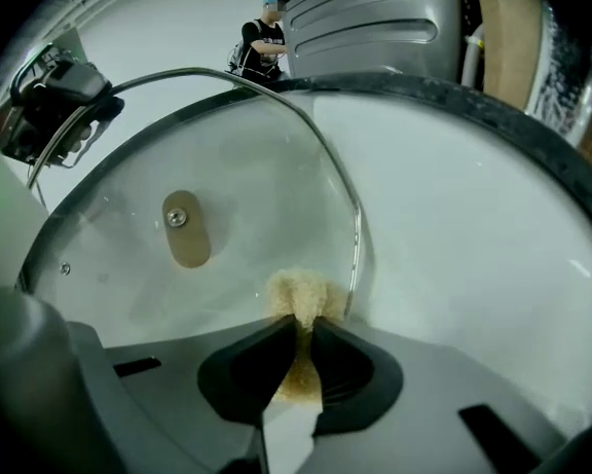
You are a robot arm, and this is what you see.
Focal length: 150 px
The spot at [350, 134] sits 12.8 centimetres from the camera.
Measured from the camera, the spot at [239, 298] is 14.4 centimetres away.
Seen from the camera, the spot at [176, 282] lies at a depth of 13.1 centimetres.
From where the picture was taken, the spot at [236, 258] is about 15.0 centimetres away.
